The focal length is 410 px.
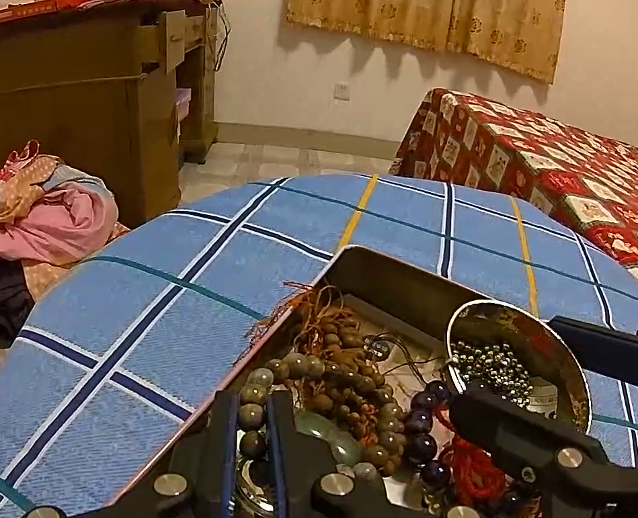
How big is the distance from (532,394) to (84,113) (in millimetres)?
1139

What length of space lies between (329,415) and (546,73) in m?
2.436

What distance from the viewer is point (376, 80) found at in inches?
80.51

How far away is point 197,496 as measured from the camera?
2.75 inches

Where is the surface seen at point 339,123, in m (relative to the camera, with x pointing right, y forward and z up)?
(0.131, 2.181, 0.738)

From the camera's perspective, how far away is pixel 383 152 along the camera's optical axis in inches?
88.75

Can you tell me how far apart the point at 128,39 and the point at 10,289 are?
68.6 cm

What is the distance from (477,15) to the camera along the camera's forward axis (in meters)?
1.708

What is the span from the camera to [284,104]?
2107 millimetres

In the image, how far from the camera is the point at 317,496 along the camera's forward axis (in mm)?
72

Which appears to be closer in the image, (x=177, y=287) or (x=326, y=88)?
(x=177, y=287)

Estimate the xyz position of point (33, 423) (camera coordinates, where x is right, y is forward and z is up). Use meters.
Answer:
(-0.124, 0.140, -0.072)

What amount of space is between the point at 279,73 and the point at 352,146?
55.8cm

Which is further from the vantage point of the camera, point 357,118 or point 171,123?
point 357,118

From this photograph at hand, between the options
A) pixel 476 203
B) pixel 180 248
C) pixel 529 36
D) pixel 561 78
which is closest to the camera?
pixel 180 248

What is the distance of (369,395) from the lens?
0.593ft

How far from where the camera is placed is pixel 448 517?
0.216ft

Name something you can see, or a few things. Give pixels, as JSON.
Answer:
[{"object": "bangle", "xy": [572, 371]}]
